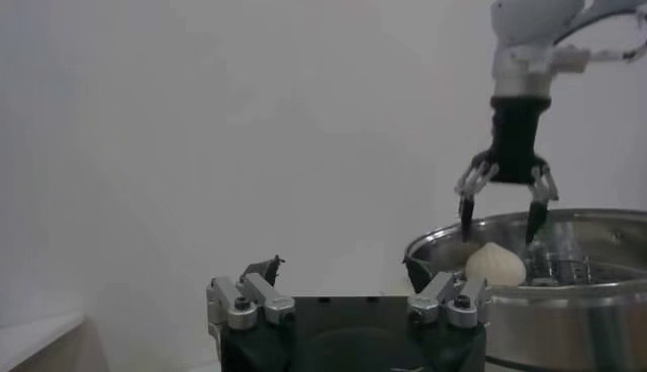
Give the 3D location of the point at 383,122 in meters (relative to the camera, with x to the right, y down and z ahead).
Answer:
(0.121, -0.132, 0.684)

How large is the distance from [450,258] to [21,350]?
0.712m

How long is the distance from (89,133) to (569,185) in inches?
39.41

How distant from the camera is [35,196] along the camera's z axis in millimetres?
637

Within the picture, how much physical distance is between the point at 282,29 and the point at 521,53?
1.458ft

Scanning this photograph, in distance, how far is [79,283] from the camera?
66.4 cm

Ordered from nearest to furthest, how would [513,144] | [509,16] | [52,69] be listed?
1. [509,16]
2. [513,144]
3. [52,69]

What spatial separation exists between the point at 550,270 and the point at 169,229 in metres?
0.661

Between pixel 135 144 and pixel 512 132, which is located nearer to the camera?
pixel 512 132

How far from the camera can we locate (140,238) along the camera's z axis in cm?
66.4

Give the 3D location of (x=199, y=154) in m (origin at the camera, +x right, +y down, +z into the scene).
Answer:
(-0.248, -0.066, 0.658)

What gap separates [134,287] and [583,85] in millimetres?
1034

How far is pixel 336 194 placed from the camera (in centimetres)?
69.2

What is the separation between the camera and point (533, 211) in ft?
1.409

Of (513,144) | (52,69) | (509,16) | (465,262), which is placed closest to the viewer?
(509,16)

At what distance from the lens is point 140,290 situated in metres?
0.677

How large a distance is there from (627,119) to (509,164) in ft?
1.782

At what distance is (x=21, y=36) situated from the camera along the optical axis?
605mm

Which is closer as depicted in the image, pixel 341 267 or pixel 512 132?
pixel 512 132

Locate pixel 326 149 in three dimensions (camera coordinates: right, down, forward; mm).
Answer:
(2, -78, 680)

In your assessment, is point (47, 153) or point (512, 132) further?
point (47, 153)

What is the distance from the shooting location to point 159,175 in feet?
2.147

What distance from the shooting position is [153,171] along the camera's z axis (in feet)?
2.141
